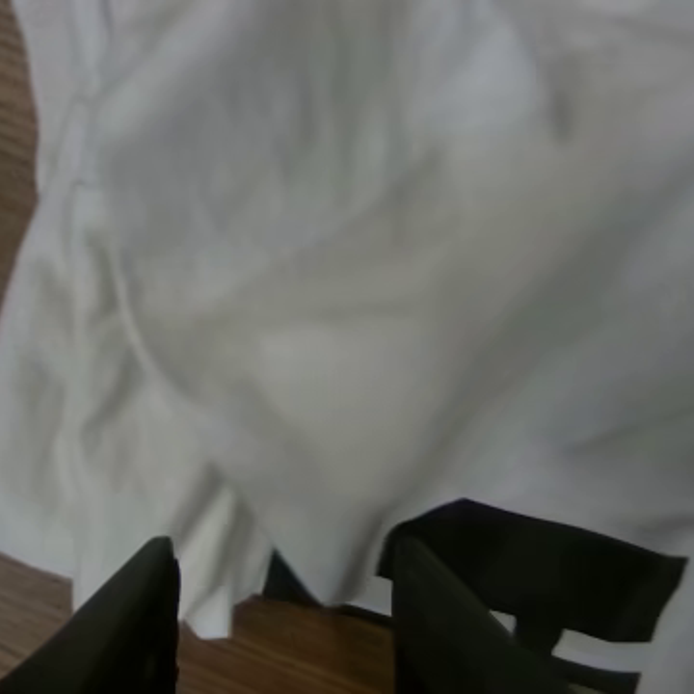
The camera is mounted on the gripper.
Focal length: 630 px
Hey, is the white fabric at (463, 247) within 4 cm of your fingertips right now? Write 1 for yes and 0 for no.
0
